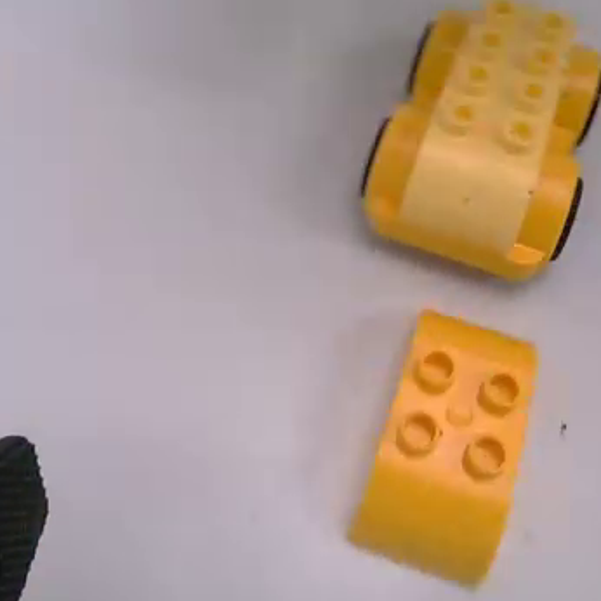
> In this camera frame, is the yellow plastic block at pixel 438,497 above or below where the gripper is pointing, i.e. should it move up or down? Answer in JSON.
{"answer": "down"}
> Left or right of the gripper: the yellow plastic block at pixel 438,497? Answer in JSON.
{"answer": "right"}
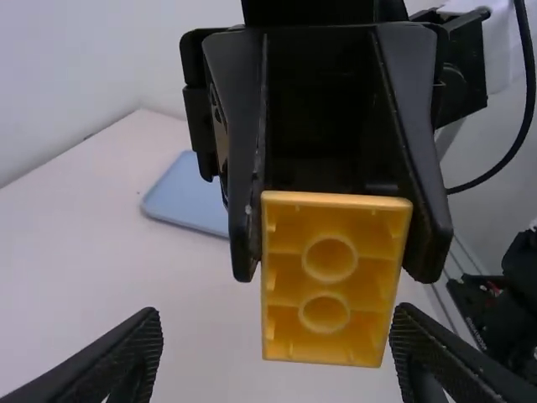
> In this camera frame, is the yellow-orange block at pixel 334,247 above or below where the gripper is pointing, i.e. should it move up or down? Answer in JSON.
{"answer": "up"}
> Left or right of the gripper: the yellow-orange block? Answer in JSON.
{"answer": "right"}
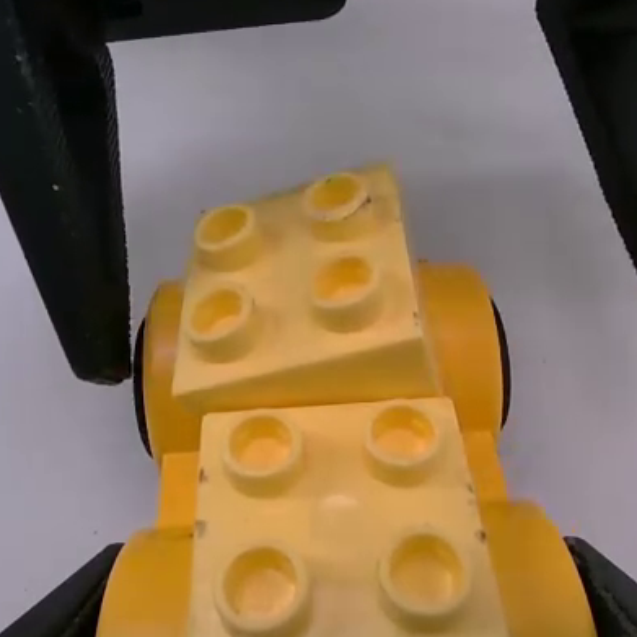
> In this camera frame, is the block at pixel 302,300 above or below where the gripper is pointing, i.e. should it move up or down? Answer in JSON.
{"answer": "up"}
